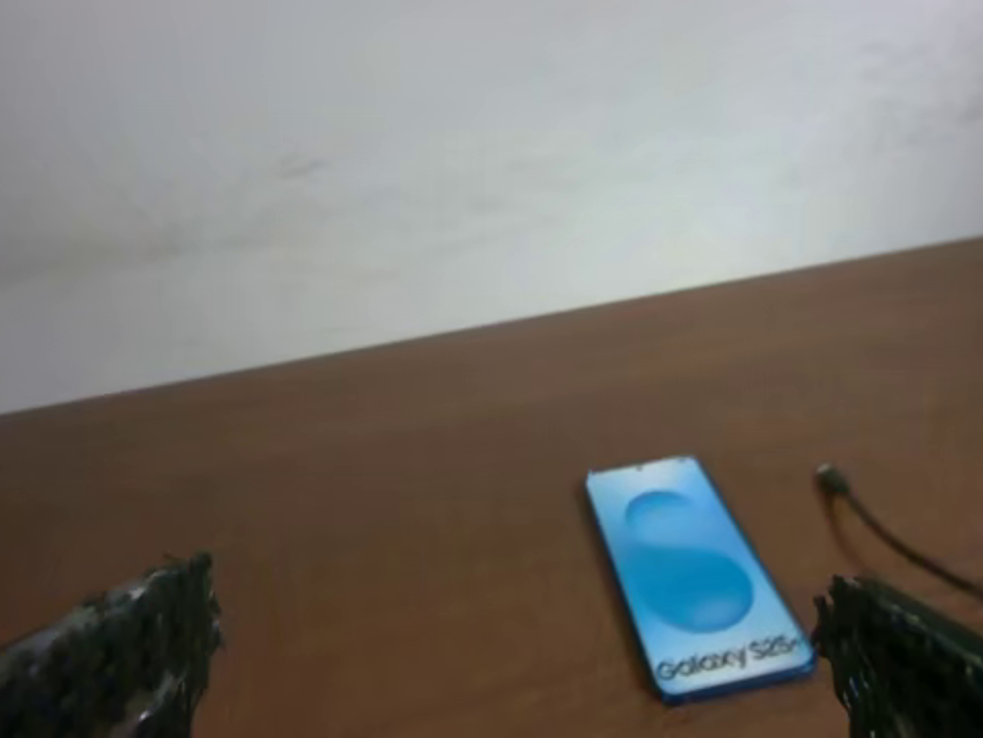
Operator: Operator check: the phone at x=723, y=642 left or right of TCP?
Robot: Right.
Operator: How far is the phone in front of your fingers, counting only the gripper's forward direction? Round it.
Robot: Roughly 0.15m.
Operator: Need the vertical delta between the gripper's pointing axis and the phone in gripper coordinates. Round it.
Robot: 0.18m down.
